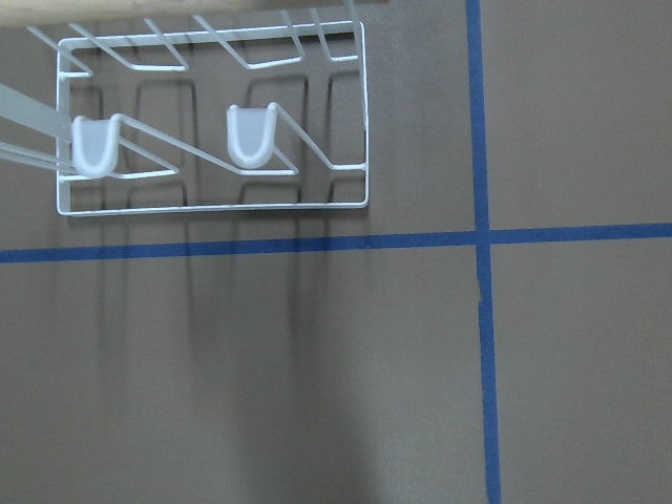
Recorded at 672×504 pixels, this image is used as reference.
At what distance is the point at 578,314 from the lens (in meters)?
0.339

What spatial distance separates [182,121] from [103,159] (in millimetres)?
171

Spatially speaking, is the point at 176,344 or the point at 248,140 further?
the point at 176,344

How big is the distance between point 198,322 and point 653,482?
338 millimetres

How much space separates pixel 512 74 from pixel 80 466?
1.410 feet

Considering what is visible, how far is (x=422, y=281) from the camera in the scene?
0.348 meters

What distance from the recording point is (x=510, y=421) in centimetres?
34.0

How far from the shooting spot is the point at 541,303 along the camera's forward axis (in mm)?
341

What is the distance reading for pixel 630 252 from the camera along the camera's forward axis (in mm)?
338

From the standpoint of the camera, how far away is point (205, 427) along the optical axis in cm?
35.6

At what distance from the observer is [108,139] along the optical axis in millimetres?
206

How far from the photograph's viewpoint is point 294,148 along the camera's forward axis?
1.175ft

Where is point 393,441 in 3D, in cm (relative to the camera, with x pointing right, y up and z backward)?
(4.0, -13.6, -34.5)

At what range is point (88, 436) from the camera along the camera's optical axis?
362 mm

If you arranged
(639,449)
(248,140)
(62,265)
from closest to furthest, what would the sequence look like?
(248,140)
(639,449)
(62,265)

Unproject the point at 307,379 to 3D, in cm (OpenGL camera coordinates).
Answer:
(-2.2, -9.4, -35.2)

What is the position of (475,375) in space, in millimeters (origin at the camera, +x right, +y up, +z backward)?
(97, -88, -343)

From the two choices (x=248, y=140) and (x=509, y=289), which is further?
(x=509, y=289)

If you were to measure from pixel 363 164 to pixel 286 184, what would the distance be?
0.193 ft

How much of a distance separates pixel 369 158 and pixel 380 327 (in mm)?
123

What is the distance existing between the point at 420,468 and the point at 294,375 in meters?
0.110

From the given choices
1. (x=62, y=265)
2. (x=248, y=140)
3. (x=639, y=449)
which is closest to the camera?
(x=248, y=140)

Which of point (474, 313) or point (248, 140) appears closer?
point (248, 140)
